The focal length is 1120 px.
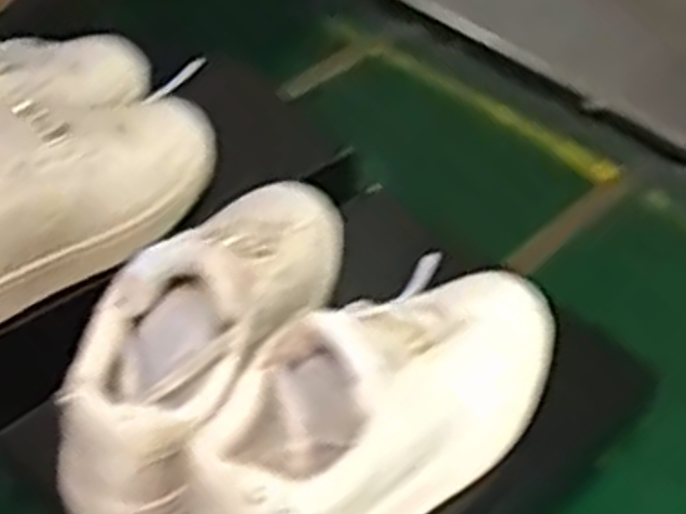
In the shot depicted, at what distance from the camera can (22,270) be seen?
25.98 inches

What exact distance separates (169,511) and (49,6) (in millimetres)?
518

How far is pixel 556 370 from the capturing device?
0.661m

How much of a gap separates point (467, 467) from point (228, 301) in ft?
0.530

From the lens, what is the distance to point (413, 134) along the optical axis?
1024 millimetres

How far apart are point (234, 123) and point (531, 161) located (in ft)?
0.881

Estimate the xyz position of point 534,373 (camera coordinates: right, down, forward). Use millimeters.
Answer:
(110, 67, 648)

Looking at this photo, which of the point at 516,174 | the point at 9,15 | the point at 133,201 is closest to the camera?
the point at 133,201

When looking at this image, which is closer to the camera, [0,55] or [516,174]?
[0,55]

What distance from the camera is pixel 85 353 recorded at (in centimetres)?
58.2

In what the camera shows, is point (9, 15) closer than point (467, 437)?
No

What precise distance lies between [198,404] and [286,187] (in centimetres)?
20.9

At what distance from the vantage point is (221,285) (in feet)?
1.872

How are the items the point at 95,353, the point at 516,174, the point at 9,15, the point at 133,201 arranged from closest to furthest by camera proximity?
the point at 95,353
the point at 133,201
the point at 9,15
the point at 516,174

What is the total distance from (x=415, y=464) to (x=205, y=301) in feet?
0.446

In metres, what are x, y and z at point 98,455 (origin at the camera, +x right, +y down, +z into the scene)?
(-0.118, 0.096, 0.534)

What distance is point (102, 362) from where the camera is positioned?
0.588 m

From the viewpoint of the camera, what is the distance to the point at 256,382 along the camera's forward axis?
563 millimetres

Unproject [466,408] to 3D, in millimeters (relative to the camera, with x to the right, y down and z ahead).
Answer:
(65, 80, 590)

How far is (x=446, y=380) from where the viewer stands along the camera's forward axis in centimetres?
57.8

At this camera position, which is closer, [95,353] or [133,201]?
[95,353]

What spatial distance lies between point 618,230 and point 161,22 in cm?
43.3

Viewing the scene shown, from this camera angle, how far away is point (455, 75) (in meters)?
1.063
